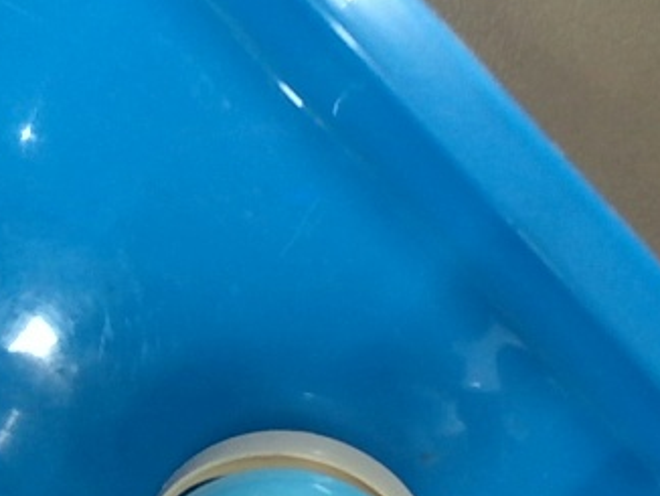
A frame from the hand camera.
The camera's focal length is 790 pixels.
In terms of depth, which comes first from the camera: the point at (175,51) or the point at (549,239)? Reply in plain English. Of the point at (549,239) and the point at (175,51), the one nearer the lens is the point at (549,239).
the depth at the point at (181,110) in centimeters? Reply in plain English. From the viewpoint of this photo, the point at (181,110) is 15.8 cm away.
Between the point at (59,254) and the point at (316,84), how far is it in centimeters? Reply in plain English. The point at (59,254) lies at a distance from the point at (316,84) of about 6.3 cm.
